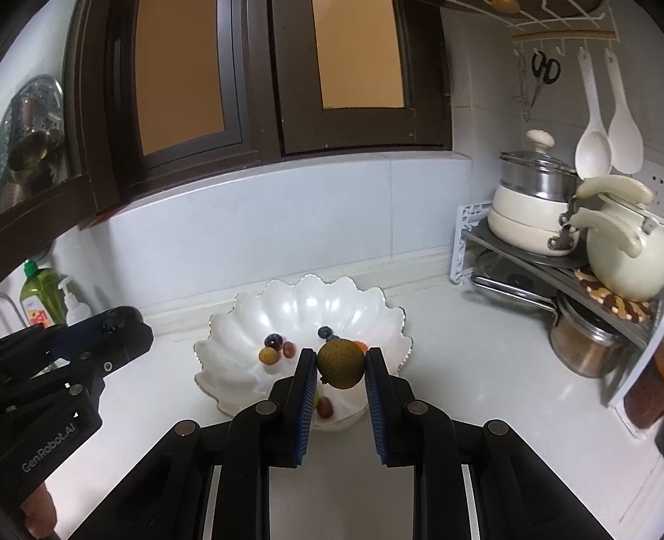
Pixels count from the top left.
What's the z-distance of the surface at (168,164) from the camera (centimeters)? Leave out the unit.
Answer:
46.6
Is the surface at (338,324) more than 60 centimeters from where the picture was taken? (yes/no)
Answer:
No
Estimate how far from the lens the surface at (381,115) is. Measure in centimeters. Leave out the unit.
Answer:
45.5
What is the direct line distance between the surface at (381,115) and the surface at (168,164) (centimeters)? Leave out the unit.
Answer:
44.2
Which one is more distant from the lens: the surface at (337,292) or the surface at (376,338)?
Answer:
surface at (337,292)
